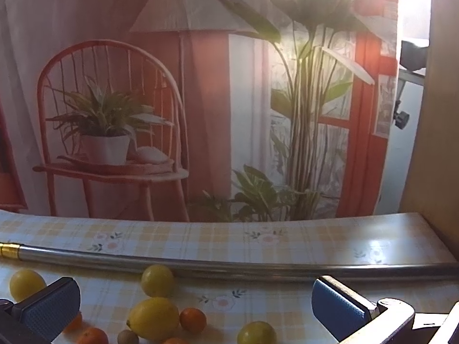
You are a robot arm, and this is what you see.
4.6 inches: is the yellow-green round fruit @ (152, 320) wider than that? Answer yes or no.
no

From this vantage point, how far off is the yellow-green round fruit @ (152, 320)? Reply in plain English.
Estimated at 16.2 inches.

